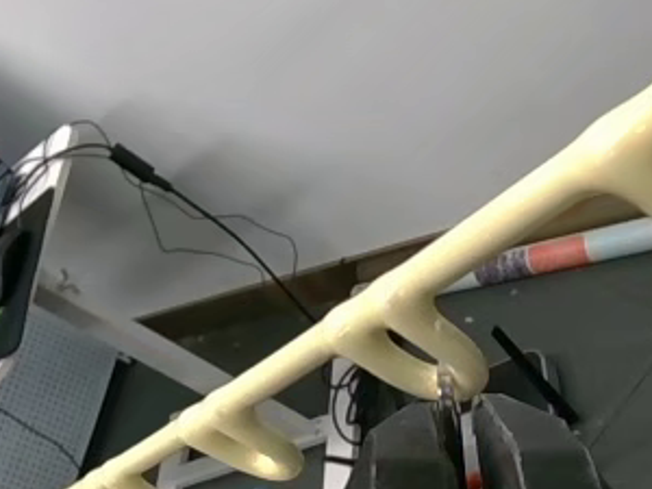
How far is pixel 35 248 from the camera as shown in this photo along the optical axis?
102.6 cm

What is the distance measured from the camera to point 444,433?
0.283 feet

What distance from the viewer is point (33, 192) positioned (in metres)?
1.117

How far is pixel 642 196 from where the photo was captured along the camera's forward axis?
8.4cm

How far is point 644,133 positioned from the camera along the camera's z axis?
8.0cm

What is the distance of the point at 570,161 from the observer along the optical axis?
8.6cm

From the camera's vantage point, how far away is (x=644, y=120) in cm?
8.0
